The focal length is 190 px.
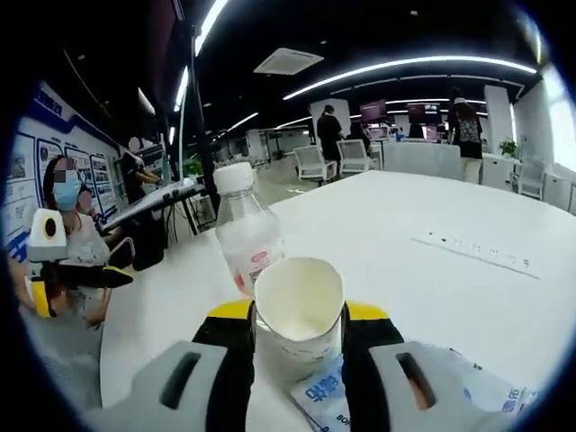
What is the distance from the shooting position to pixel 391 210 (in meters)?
0.44

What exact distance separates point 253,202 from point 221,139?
5.19 m

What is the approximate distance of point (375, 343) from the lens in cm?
6.5

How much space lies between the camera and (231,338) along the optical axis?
0.07 meters

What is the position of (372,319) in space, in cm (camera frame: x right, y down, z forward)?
(3.9, 5.3, 8.3)

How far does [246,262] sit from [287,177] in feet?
14.86

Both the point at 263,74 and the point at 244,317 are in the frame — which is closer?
the point at 244,317

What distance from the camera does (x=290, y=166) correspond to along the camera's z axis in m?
4.58

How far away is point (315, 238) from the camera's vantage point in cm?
37.6

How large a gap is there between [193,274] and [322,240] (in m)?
0.26

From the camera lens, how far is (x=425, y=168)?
0.79 metres

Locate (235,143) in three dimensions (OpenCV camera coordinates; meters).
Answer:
(-1.640, -2.033, 4.621)

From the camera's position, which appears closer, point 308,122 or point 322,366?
point 322,366

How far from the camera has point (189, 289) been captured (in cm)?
27.2

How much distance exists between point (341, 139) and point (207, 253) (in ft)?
9.94

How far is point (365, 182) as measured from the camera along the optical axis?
28.94 inches

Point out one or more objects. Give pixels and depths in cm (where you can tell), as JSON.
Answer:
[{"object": "bottle", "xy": [245, 236], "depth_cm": 14.2}, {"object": "paper cup", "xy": [298, 311]}]

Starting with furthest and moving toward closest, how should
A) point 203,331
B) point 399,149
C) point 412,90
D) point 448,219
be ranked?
point 412,90 → point 399,149 → point 448,219 → point 203,331
